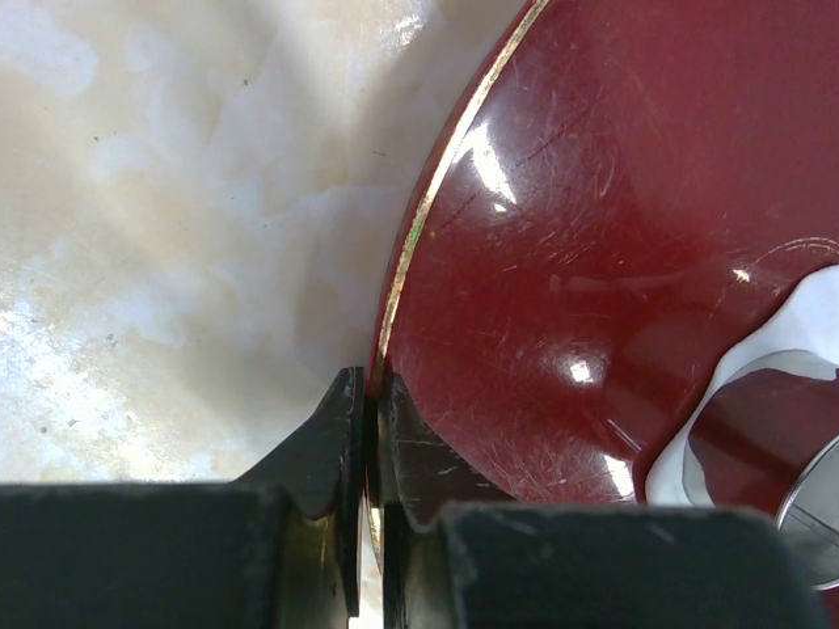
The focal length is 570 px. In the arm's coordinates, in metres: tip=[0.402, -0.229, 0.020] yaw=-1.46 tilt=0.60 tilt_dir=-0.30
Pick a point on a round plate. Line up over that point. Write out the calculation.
Round plate: pixel (670, 167)
Where the gripper would land: (368, 388)
Gap right in the image ≈ 0.080 m
Gap up in the image ≈ 0.056 m
Image right, in the arm's axes = (cos(yaw), sin(yaw)) = (cos(-1.46), sin(-1.46)) = (0.111, -0.994)
Image up, in the arm's axes = (-sin(yaw), cos(yaw)) = (0.994, 0.111)
Move = gap right × image right + gap up × image up = 0.080 × (0.111, -0.994) + 0.056 × (0.994, 0.111) = (0.065, -0.073) m
New position = tip + move = (0.402, -0.229) + (0.065, -0.073) = (0.467, -0.302) m
Distance to move = √(0.065² + (-0.073)²) = 0.098 m
Lined up before the move (within 0.02 m)? 0.098 ≥ 0.02, so no
